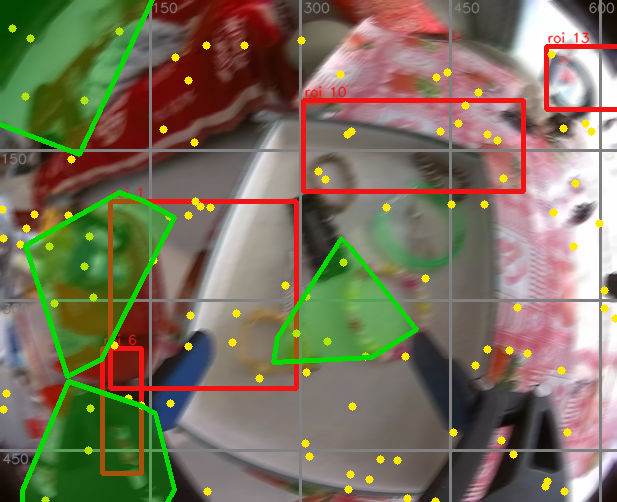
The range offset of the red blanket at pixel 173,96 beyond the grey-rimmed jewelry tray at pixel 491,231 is 0.510 m.
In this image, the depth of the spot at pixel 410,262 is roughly 0.169 m.
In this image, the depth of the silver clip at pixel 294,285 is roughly 0.176 m.
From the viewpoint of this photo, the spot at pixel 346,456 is 0.135 m away.
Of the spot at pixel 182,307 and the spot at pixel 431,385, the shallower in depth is the spot at pixel 431,385.
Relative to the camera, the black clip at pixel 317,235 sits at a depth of 0.183 m.
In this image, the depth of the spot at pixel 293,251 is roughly 0.184 m.
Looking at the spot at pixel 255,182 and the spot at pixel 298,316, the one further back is the spot at pixel 255,182.
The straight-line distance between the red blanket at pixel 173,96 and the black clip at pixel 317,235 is 0.975 m.
